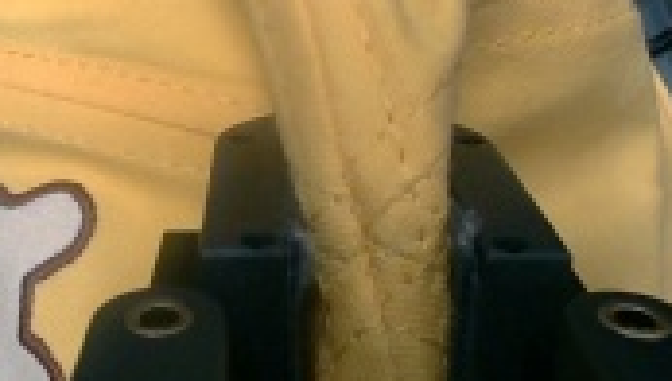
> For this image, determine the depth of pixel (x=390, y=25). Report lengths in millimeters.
I'd say 88 millimeters.
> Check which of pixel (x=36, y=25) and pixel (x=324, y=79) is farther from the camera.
Farther: pixel (x=36, y=25)
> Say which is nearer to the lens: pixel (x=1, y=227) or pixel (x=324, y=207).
Should be pixel (x=324, y=207).
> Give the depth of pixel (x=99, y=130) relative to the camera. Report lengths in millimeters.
It's roughly 115 millimeters from the lens.
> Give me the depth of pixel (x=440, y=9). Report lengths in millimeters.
Its depth is about 95 millimeters.
